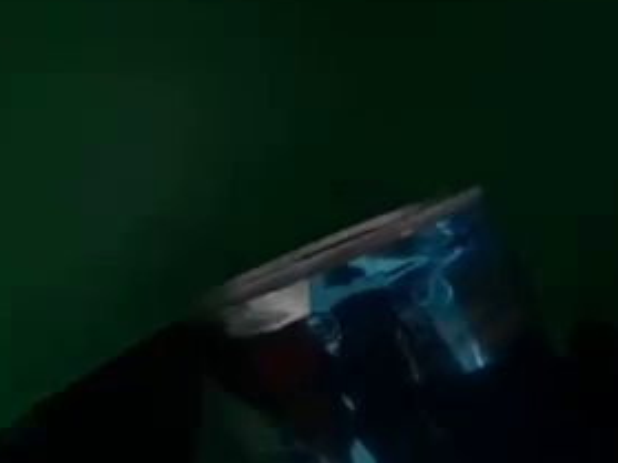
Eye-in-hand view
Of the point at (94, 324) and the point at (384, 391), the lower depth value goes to the point at (384, 391).
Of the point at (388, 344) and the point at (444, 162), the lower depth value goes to the point at (388, 344).
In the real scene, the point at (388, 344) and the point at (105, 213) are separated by 7.0 cm, point to point.
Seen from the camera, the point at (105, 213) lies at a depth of 14.0 cm.
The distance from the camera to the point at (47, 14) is 13.9 cm.
